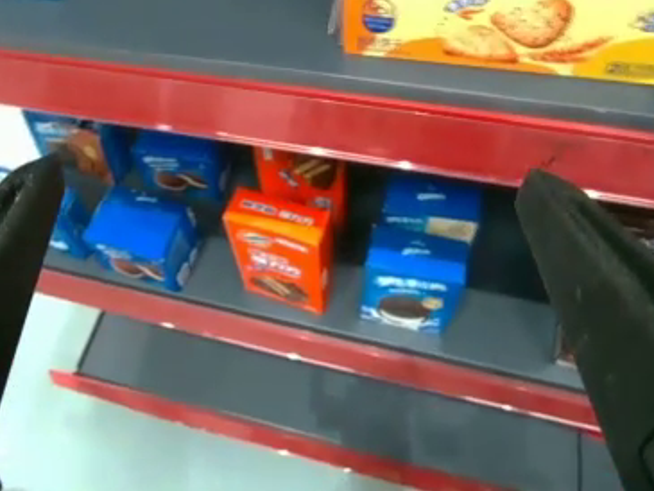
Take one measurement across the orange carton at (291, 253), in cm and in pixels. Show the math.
Physical size ≈ 10.6 cm
Edges: (229, 237), (328, 264)
Apparent size = √((328 - 229)² + (264 - 237)²) = 103 px
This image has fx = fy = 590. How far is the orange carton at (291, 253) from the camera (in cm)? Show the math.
Distance = focal length · physical size / apparent size = 590 · 10.6 / 103 = 60.7 cm
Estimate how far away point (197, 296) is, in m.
0.74
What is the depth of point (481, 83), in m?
0.32
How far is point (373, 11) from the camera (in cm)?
31.8
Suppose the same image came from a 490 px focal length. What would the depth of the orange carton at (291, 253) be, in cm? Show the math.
Distance = focal length · physical size / apparent size = 490 · 10.6 / 103 = 50.4 cm
